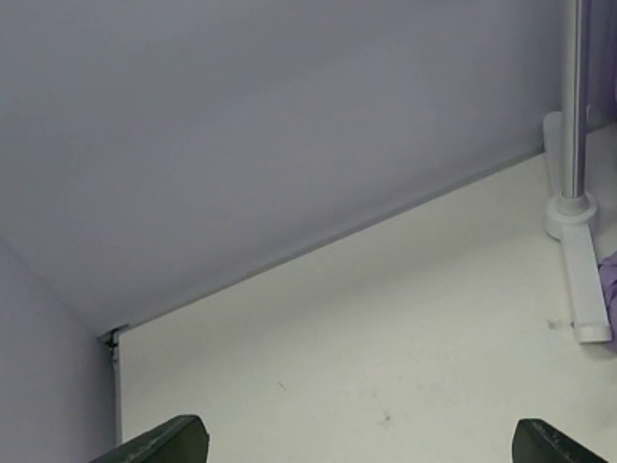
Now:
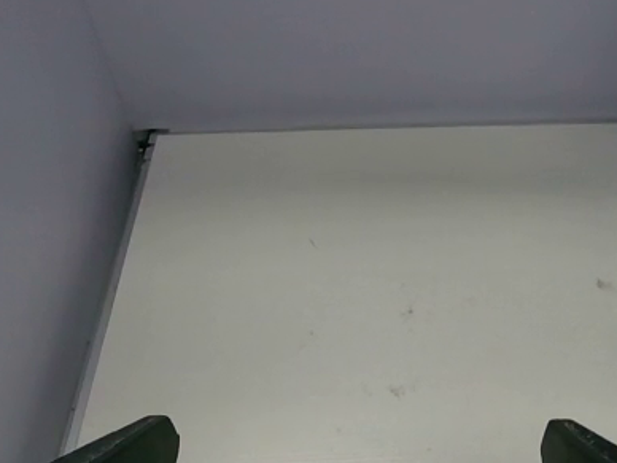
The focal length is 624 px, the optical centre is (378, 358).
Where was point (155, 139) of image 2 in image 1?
[118, 338]
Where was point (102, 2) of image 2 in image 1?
[28, 248]
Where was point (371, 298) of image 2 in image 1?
[348, 419]
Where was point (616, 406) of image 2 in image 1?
[602, 440]
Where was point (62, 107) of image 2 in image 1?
[22, 356]
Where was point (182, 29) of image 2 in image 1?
[103, 242]
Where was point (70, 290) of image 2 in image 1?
out of view
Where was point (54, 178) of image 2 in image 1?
[35, 423]
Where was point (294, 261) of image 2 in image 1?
[270, 409]
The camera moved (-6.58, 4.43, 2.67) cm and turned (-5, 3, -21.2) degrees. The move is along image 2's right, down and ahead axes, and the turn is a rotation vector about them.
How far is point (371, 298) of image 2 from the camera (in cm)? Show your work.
In image 1: (348, 419)
Lens distortion: small
With the camera's turn undone = (348, 419) rotated by (5, -3, 21.2) degrees = (306, 345)
Disparity in x = 306 − 371 = -65 px
Pixels from centre = 306 − 378 = -72 px
Depth = (focal length × move right − pixels from centre × move ahead) / disparity = (624 × (-6.58) − (-72) × 2.67) / (-65) = (-4105.92 − (-192.24)) / (-65) = -3913.68 / (-65) = 60.2 cm
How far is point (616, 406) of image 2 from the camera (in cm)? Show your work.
In image 1: (602, 440)
Lens distortion: small
With the camera's turn undone = (602, 440) rotated by (5, -3, 21.2) degrees = (530, 453)
Disparity in x = 530 − 616 = -86 px
Pixels from centre = 530 − 378 = 152 px
Depth = (focal length × move right − pixels from centre × move ahead) / disparity = (624 × (-6.58) − 152 × 2.67) / (-86) = (-4105.92 − 405.84) / (-86) = -4511.76 / (-86) = 52.5 cm
